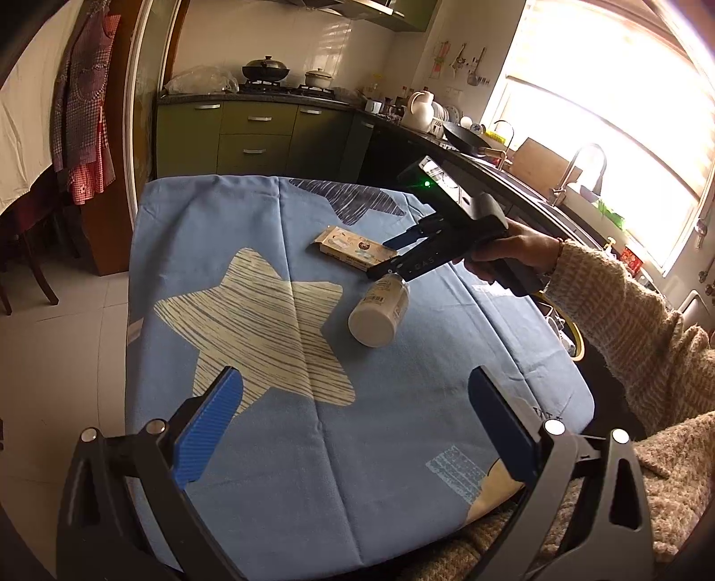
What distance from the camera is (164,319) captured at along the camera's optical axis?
224 mm

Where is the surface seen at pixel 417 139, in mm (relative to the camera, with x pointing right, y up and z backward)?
(312, 767, -1195)

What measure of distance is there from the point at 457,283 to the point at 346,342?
0.741 feet

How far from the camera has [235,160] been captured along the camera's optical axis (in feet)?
4.803

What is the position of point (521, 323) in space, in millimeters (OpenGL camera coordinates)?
(271, -48, -386)

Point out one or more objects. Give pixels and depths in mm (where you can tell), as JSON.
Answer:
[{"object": "knitted beige sleeve", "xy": [626, 322]}, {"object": "bottle", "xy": [380, 313], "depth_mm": 243}, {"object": "large cream star", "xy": [268, 326], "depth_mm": 260}, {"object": "box", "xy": [352, 246], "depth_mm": 375}, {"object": "dark navy star", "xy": [352, 200], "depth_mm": 496}, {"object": "worktop stand green kitchen cabinets", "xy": [259, 134], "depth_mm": 1416}]

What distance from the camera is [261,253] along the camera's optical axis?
336 mm

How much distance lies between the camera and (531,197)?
35.69 inches

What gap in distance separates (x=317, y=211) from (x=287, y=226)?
7.7 cm

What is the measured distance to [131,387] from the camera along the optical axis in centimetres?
16.9

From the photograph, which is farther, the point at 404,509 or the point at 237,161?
the point at 237,161

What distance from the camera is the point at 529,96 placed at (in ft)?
3.613

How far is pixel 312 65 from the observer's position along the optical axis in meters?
1.578

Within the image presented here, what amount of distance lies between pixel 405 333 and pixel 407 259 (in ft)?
0.272

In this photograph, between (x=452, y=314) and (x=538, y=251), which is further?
(x=452, y=314)

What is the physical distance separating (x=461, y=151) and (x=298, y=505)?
1440 millimetres

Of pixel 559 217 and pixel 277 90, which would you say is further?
pixel 277 90

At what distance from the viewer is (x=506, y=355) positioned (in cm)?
32.1
